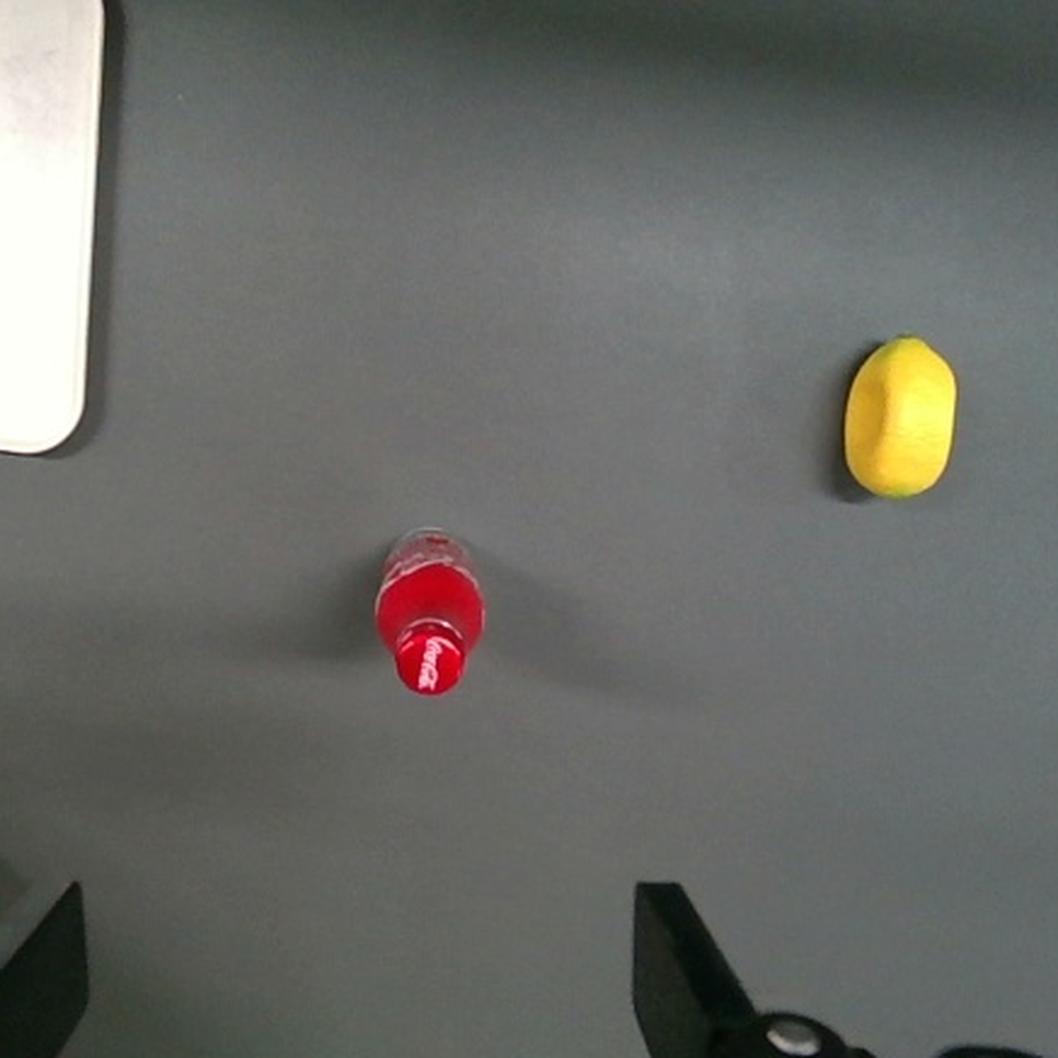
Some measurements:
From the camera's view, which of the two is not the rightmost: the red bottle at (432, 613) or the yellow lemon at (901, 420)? The red bottle
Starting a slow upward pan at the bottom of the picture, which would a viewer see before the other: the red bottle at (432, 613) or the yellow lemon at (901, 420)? The red bottle
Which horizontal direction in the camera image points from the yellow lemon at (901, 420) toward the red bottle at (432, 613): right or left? Left
